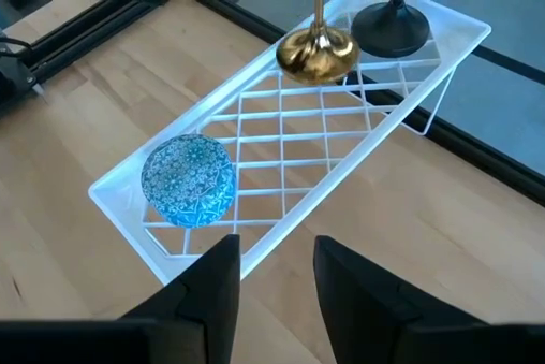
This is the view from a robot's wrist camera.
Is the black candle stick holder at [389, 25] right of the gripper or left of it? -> Right
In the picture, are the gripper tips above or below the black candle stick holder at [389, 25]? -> Below
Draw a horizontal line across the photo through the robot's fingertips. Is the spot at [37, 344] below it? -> Yes
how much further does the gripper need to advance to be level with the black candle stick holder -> 0.242 metres
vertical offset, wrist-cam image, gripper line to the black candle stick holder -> 0.086 metres up
